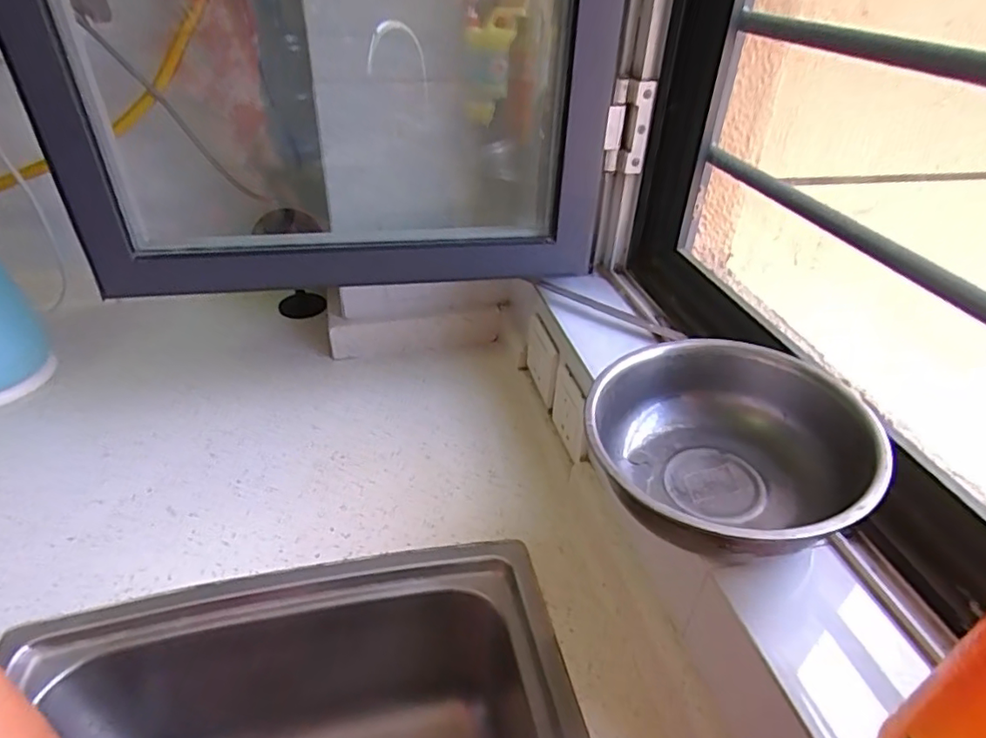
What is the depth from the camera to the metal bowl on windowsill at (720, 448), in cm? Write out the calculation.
Edge pixels: (589, 448), (892, 448)
Physical span across the view ~ 22.3 cm
Span in pixels = 892 - 589 = 303 px
Focal length ~ 590 px
Distance = focal length * physical span / span in pixels = 590 * 22.3 / 303 = 43.4 cm
